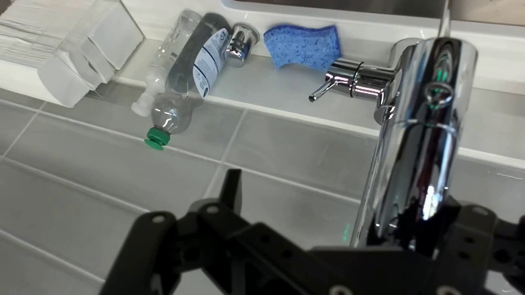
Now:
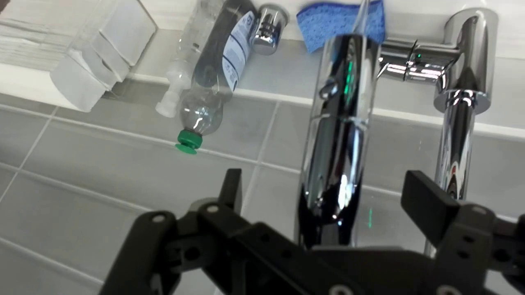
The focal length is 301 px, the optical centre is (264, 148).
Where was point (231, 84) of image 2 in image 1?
[201, 91]
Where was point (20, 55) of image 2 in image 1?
[13, 52]
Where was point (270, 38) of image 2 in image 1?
[239, 53]
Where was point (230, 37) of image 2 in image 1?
[202, 48]
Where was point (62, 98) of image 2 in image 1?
[47, 93]
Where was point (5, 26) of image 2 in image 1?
[3, 26]
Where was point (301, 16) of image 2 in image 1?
[267, 35]
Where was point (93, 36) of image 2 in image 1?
[81, 40]
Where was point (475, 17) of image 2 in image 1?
[413, 46]
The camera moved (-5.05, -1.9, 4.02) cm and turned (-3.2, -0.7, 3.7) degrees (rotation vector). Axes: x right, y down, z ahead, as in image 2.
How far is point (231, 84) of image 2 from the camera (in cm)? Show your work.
In image 1: (201, 91)
Lens distortion: small
Without the rotation = (201, 91) rotated by (3.2, 0.7, -3.7) degrees = (200, 78)
Disparity in x = 200 - 231 = -31 px
Pixels from centre = 200 - 264 = -64 px
Depth = (focal length * move right - pixels from centre * move ahead) / disparity = (301 * (-5.05) - (-64) * 4.02) / (-31) = (-1520.05 - (-257.28)) / (-31) = -1262.77 / (-31) = 40.7 cm
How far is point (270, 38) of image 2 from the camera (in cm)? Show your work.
In image 1: (239, 53)
Lens distortion: small
Without the rotation = (239, 53) rotated by (3.2, 0.7, -3.7) degrees = (236, 36)
Disparity in x = 236 - 270 = -34 px
Pixels from centre = 236 - 264 = -28 px
Depth = (focal length * move right - pixels from centre * move ahead) / disparity = (301 * (-5.05) - (-28) * 4.02) / (-34) = (-1520.05 - (-112.56)) / (-34) = -1407.49 / (-34) = 41.4 cm
